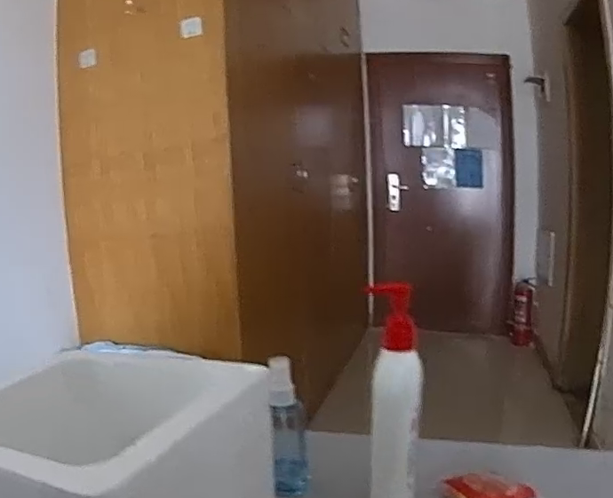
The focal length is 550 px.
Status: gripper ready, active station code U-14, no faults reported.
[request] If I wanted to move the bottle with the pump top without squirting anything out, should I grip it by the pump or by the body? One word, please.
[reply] Body
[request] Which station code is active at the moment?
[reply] Station code U-14
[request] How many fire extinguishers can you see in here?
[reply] Just one
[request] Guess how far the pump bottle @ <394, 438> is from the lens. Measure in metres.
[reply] 0.41
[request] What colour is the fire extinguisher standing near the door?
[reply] The fire extinguisher is red.
